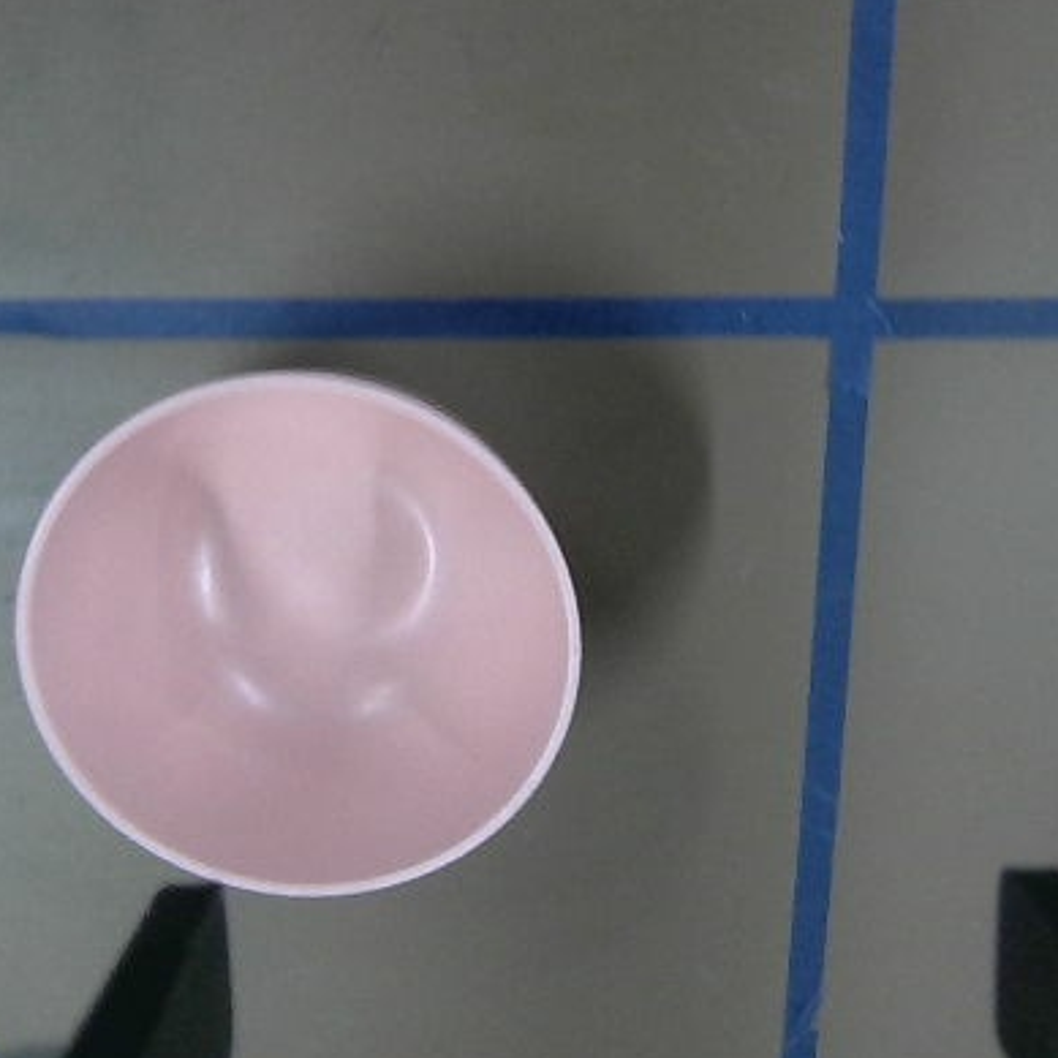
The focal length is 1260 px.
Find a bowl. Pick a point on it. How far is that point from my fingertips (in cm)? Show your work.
Where the fingertips would meet: at (605, 902), depth ≈ 16.0 cm
Bowl: at (297, 607), depth ≈ 32.0 cm
Ahead = object depth − fingertip depth = 32.0 − 16.0 = 16.0 cm
Right of the fingertips ≈ -6.6 cm
Down from the fingertips ≈ -1.7 cm
Total distance = √(ahead² + right² + down²) = √(16.0² + (-6.6)² + (-1.7)²) = 17.4 cm
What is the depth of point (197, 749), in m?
0.305
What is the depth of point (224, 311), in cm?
30.2
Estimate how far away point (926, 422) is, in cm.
30.8
